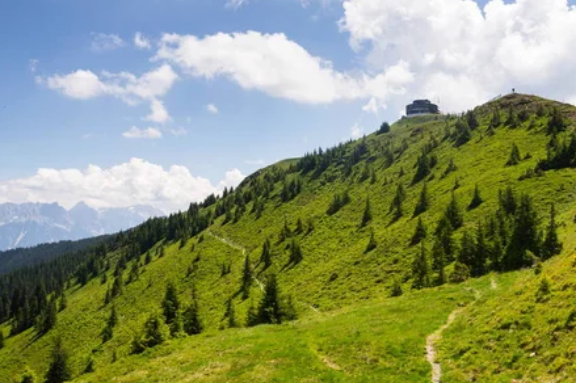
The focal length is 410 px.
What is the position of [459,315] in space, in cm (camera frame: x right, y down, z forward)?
(1487, 1072, 3443)

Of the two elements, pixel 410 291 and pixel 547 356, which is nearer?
pixel 547 356

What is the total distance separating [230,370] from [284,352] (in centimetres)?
455

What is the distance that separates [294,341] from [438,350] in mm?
12607

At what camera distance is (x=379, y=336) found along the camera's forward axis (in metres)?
33.0

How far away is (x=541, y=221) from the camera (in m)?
65.2

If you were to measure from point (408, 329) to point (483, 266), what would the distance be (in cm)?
2755

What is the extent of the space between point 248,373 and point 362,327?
1196 centimetres

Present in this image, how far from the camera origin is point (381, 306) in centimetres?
4515

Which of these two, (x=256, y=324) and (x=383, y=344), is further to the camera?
(x=256, y=324)

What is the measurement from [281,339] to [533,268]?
95.9 ft

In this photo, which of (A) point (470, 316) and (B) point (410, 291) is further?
(B) point (410, 291)

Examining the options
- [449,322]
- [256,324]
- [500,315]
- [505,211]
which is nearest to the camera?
[500,315]

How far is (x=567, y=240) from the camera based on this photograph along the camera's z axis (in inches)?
1821

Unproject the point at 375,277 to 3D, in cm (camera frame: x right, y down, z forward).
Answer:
(1619, 1572, 7409)

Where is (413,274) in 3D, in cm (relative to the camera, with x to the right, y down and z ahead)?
(2098, 1385, 6676)

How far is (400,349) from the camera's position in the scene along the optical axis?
29429mm

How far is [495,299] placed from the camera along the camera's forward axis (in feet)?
109

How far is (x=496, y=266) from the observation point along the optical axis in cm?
5181

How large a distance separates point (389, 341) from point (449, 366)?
6.65 m

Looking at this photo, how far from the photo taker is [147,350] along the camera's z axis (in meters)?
38.1

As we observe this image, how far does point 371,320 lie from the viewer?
126 ft

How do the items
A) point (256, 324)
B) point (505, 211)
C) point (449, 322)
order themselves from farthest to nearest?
1. point (505, 211)
2. point (256, 324)
3. point (449, 322)
